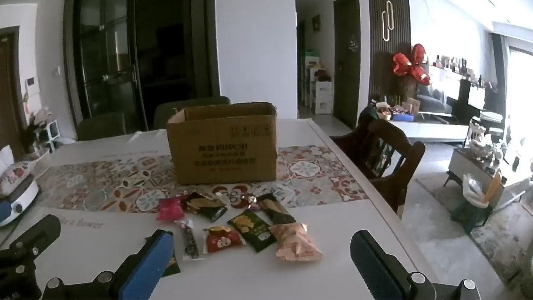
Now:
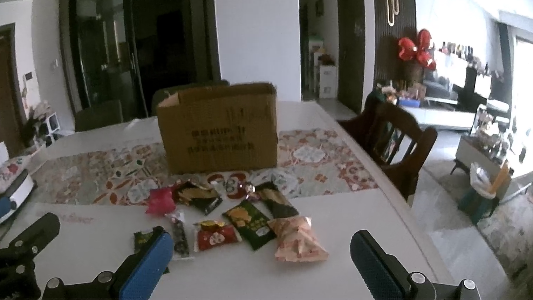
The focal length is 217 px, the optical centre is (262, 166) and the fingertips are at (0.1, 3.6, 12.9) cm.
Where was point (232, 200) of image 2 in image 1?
[236, 209]
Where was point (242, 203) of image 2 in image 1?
[245, 212]
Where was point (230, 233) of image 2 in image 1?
[236, 238]
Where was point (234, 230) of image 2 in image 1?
[239, 235]
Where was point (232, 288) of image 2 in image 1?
[238, 285]
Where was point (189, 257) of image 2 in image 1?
[198, 258]
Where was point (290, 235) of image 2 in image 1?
[289, 238]
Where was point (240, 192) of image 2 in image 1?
[243, 202]
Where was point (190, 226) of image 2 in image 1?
[199, 232]
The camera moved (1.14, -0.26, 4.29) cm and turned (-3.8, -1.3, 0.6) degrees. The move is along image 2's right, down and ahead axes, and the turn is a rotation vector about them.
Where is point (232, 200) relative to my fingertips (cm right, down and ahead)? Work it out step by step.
Same point in image 1: (236, 209)
Lens distortion: too large to triangulate
Estimated depth ≈ 36.4 cm
Right of the camera = (x − centre x) × depth ÷ focal length = (232 − 262) × 36.4 ÷ 217 = -5.0 cm
Down from the camera = (y − centre y) × depth ÷ focal length = (200 − 166) × 36.4 ÷ 217 = 5.7 cm
From the fingertips = (right, down, depth) − fingertips = (-5.0, 5.7, 36.4) − (0.1, 3.6, 12.9) = (-5.1, 2.1, 23.5) cm
If I closed now, would that point be between the fingertips? no
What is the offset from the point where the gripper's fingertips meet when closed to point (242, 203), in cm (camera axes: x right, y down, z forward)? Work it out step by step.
Same point in image 1: (245, 212)
Lens distortion: small
With the camera's turn undone = (245, 212) rotated by (3.8, 1.3, -0.6) degrees = (251, 197)
Parallax in x = 251 − 242 = 9 px, too small to triangulate
Estimated depth ≈ 34.4 cm
Right of the camera = (x − centre x) × depth ÷ focal length = (242 − 262) × 34.4 ÷ 217 = -3.2 cm
Down from the camera = (y − centre y) × depth ÷ focal length = (203 − 166) × 34.4 ÷ 217 = 5.9 cm
From the fingertips = (right, down, depth) − fingertips = (-3.2, 5.9, 34.4) − (0.1, 3.6, 12.9) = (-3.3, 2.3, 21.5) cm
If I closed now, would that point be between the fingertips? no
